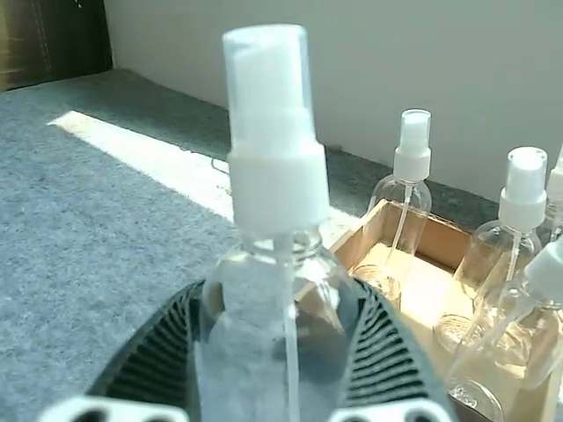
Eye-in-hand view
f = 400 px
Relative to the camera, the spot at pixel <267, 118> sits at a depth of 4 in.
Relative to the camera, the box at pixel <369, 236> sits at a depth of 13 in.
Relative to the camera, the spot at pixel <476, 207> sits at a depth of 17 in.
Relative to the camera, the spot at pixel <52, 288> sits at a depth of 11 in.
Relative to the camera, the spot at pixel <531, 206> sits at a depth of 8 in.
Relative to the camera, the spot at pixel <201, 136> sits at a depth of 20 in.
